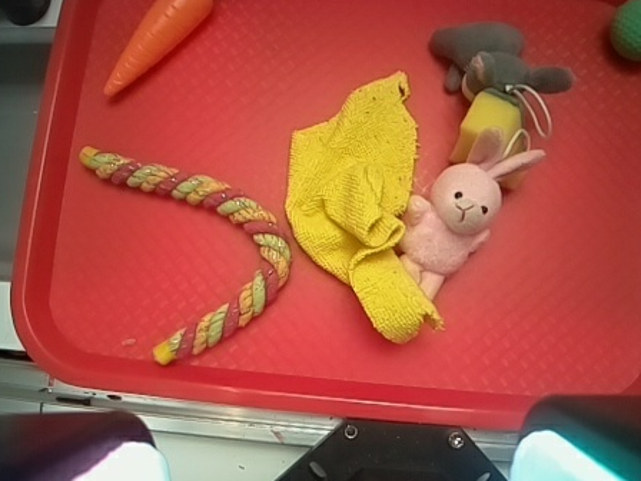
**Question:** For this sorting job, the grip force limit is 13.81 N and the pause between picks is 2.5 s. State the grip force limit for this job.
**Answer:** 13.81 N

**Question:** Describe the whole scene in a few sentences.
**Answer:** A red tray holds an orange toy carrot, a twisted multicoloured rope, a crumpled yellow cloth, a pink plush rabbit, a grey plush toy and a yellow block. Part of a green textured object shows at the upper right. Dark gripper parts are visible along the bottom edge, and a metallic surface shows beyond the tray.

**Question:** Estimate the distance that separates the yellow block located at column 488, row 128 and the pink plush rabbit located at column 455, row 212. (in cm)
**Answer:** roughly 5.3 cm

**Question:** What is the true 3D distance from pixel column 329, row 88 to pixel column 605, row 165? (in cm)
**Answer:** roughly 18.2 cm

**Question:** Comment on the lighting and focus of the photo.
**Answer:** The lighting is fairly even and the objects in the tray are reasonably clear, though the gripper parts at the bottom corners look blurry.

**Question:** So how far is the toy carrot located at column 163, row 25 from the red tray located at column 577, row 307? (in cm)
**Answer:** roughly 31.1 cm

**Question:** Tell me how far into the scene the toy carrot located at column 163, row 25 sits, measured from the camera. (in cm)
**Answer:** roughly 30.1 cm

